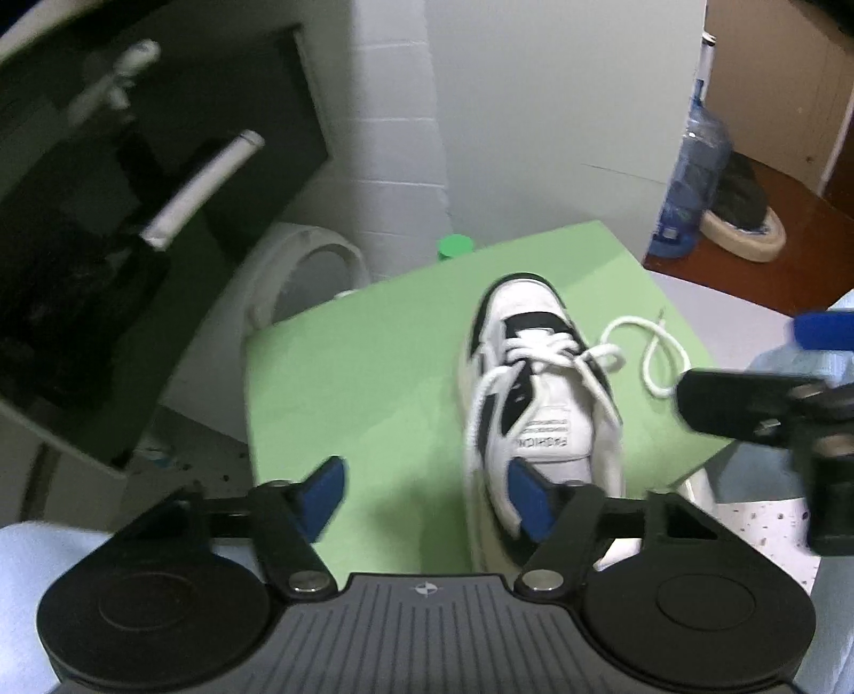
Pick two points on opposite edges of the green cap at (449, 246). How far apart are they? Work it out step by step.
True span ≈ 4.8 cm
Endpoints: (437, 249), (472, 241)
Span in the image = √((472 − 437)² + (249 − 241)²) = 36 px
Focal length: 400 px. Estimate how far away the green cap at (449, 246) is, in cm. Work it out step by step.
Depth = focal length × true span / span in the image = 400 × 4.8 / 36 = 53.3 cm
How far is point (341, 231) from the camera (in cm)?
61.2
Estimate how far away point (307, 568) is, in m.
0.062
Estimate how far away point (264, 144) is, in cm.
33.4
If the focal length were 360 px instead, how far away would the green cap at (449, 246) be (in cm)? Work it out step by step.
Depth = focal length × true span / span in the image = 360 × 4.8 / 36 = 48.0 cm
